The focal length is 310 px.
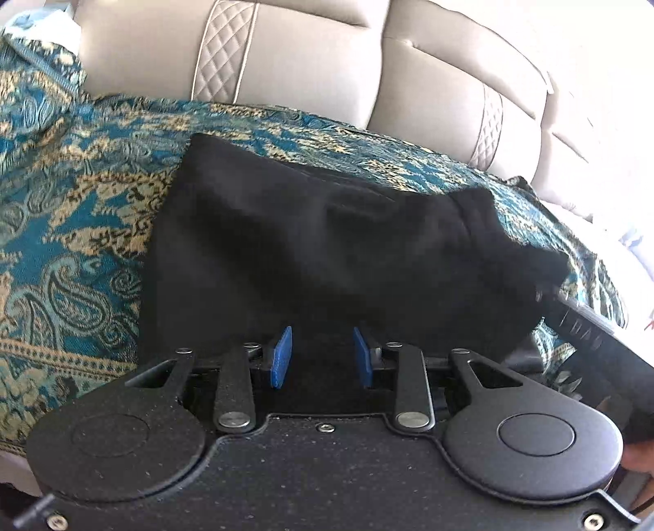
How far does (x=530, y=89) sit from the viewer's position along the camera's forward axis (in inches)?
27.87

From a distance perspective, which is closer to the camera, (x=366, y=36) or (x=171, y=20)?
(x=171, y=20)

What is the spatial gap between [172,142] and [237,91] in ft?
0.772

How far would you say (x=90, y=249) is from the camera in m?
0.178

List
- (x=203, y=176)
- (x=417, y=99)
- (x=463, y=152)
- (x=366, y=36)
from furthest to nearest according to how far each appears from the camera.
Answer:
(x=463, y=152) > (x=417, y=99) > (x=366, y=36) > (x=203, y=176)

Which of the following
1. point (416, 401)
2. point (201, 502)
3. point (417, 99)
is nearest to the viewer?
point (201, 502)

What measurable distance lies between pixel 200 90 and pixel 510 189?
0.731 m

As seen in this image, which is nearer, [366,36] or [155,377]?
[155,377]

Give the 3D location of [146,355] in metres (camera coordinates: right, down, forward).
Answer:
(-0.092, 0.051, 0.131)

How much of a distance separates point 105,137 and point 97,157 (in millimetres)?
71

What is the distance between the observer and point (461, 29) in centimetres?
57.0

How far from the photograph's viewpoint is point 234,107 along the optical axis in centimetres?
48.1

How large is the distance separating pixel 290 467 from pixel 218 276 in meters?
0.141

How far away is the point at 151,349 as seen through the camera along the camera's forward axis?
0.133 meters

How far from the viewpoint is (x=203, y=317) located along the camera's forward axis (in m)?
0.152

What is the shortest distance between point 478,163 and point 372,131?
12.67 inches

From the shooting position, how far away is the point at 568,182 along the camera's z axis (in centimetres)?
93.0

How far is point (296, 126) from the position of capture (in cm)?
48.6

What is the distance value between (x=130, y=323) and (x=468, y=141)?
0.798 metres

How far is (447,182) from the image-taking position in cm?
46.2

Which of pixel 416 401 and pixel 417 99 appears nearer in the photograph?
pixel 416 401

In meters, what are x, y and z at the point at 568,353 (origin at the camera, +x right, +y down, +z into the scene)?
(0.296, 0.119, 0.272)

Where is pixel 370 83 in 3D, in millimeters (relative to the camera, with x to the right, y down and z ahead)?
(95, -371, 578)
